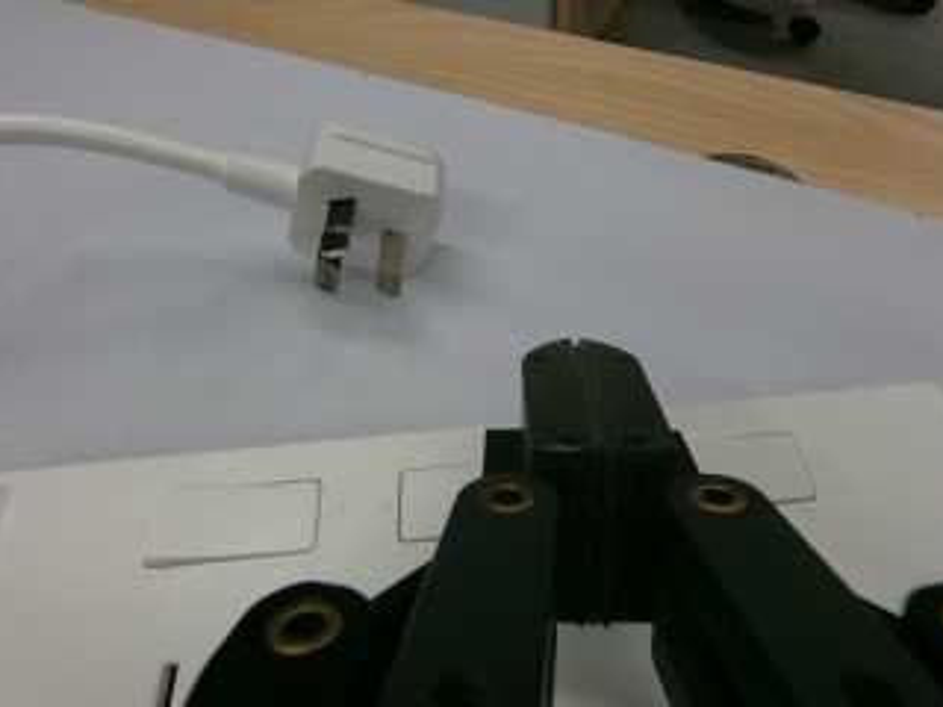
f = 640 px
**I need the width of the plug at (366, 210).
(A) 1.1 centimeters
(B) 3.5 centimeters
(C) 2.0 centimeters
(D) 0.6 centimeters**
(B)

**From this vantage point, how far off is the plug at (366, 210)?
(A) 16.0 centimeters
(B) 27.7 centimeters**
(A)

